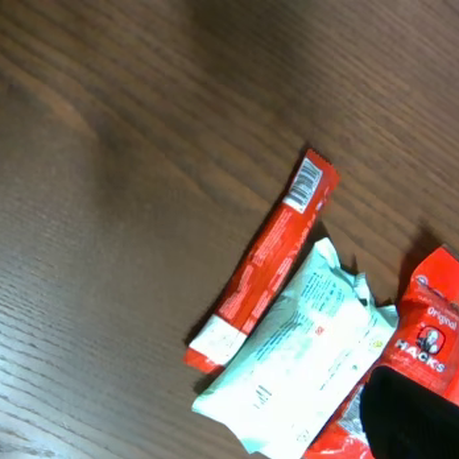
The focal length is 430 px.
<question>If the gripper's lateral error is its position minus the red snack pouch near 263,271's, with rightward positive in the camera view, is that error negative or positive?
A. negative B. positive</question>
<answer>A</answer>
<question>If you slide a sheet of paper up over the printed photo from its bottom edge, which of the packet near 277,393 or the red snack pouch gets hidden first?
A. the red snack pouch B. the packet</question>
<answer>B</answer>
